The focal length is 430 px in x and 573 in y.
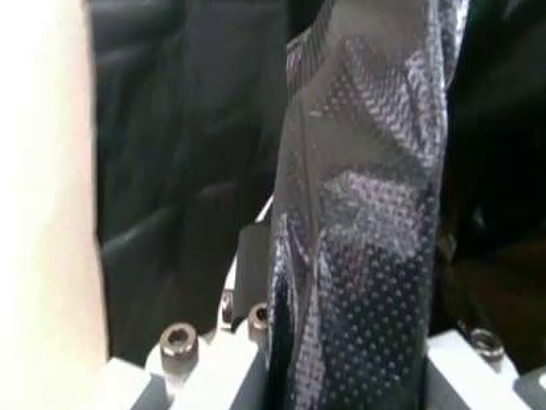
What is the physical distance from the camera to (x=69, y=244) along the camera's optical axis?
0.347 metres

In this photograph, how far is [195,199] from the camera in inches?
14.67

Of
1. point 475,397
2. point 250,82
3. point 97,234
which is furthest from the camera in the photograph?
point 250,82

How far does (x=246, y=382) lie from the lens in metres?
0.080

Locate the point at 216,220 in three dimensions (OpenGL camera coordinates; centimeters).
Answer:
(-5.2, -1.1, -39.4)

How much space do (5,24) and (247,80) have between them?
0.604 ft

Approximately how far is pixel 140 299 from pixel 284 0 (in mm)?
224

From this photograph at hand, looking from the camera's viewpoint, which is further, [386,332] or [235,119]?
[235,119]

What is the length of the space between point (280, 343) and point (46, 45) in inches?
11.64

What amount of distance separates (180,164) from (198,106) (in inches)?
1.54

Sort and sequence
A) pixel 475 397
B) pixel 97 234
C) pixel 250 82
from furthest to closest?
pixel 250 82
pixel 97 234
pixel 475 397

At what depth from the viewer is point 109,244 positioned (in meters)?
0.303

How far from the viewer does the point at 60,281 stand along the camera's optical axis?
1.152ft

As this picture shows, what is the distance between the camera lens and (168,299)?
0.367m

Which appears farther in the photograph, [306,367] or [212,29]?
[212,29]

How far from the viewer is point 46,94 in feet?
1.030

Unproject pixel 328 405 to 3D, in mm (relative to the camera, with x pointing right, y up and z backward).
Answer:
(10, -28, -80)

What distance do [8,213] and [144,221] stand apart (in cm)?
10.5

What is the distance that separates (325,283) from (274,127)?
32.6 centimetres

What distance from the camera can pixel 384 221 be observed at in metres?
0.078

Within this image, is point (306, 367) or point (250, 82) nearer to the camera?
point (306, 367)

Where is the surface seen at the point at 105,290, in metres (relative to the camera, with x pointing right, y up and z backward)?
(-0.123, -0.047, -0.309)

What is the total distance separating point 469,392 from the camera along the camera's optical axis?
72 millimetres
